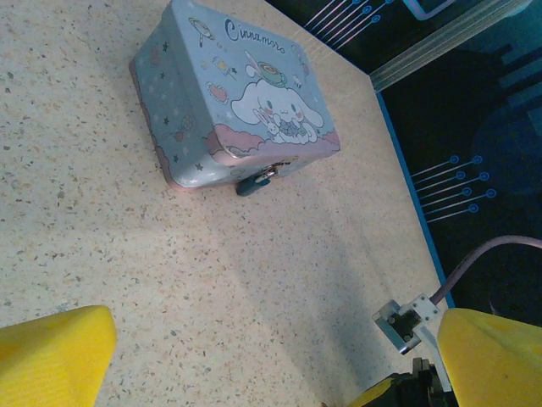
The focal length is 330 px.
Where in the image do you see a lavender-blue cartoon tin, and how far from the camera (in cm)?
(233, 93), 24.7 cm

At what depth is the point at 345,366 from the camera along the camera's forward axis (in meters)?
0.350

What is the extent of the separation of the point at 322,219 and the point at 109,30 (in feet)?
0.974

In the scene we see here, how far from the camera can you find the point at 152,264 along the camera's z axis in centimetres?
23.6

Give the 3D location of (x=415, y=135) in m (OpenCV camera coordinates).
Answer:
(0.339, -0.159, 0.771)

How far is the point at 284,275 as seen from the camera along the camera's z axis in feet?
1.084

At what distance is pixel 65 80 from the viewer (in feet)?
0.773

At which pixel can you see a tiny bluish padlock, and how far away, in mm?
(251, 181), 309 mm

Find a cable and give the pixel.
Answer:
(468, 262)

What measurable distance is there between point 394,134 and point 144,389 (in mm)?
745

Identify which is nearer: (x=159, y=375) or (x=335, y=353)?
(x=159, y=375)

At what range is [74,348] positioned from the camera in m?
0.077

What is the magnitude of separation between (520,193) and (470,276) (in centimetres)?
18.9

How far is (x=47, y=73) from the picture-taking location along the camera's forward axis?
228 millimetres

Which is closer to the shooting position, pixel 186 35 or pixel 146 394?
pixel 146 394

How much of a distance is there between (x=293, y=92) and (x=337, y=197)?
0.629ft

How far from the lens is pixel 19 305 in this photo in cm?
17.5

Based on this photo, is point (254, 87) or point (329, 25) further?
point (329, 25)

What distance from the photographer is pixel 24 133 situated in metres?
0.205

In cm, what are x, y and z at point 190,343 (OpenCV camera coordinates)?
(-5.8, 10.1, 23.6)
